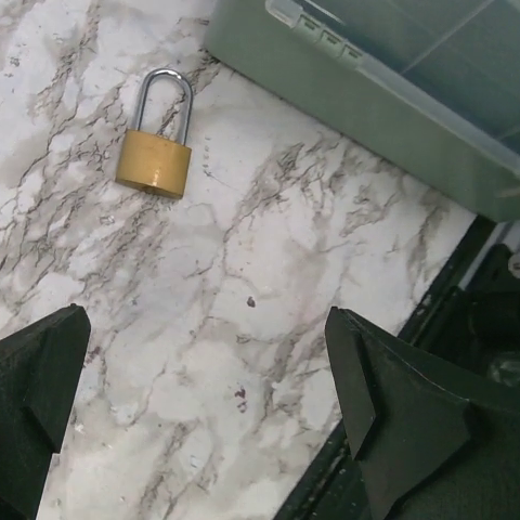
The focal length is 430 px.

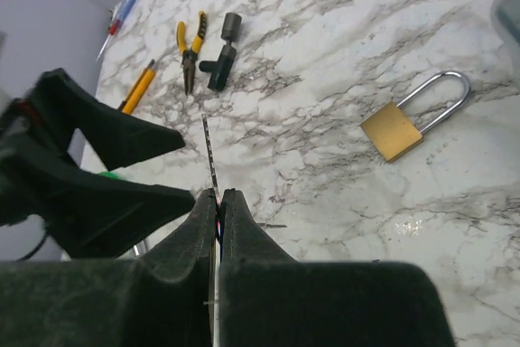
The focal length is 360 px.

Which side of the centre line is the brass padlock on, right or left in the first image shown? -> left
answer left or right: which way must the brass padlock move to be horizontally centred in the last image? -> left
